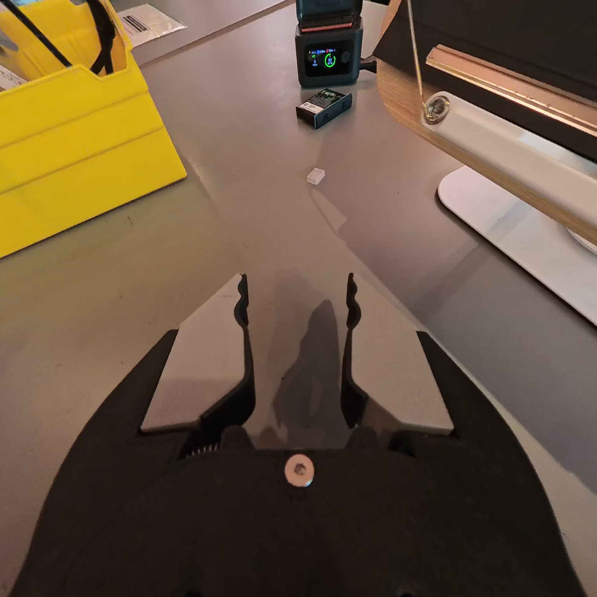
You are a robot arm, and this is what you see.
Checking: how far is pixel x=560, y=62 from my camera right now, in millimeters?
~99 mm
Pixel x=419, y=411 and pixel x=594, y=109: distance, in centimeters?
~13 cm
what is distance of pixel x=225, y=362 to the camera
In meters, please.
~0.08 m
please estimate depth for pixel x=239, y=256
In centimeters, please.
~21 cm
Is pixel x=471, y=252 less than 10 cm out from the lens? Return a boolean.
false
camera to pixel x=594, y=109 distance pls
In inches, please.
~4 in
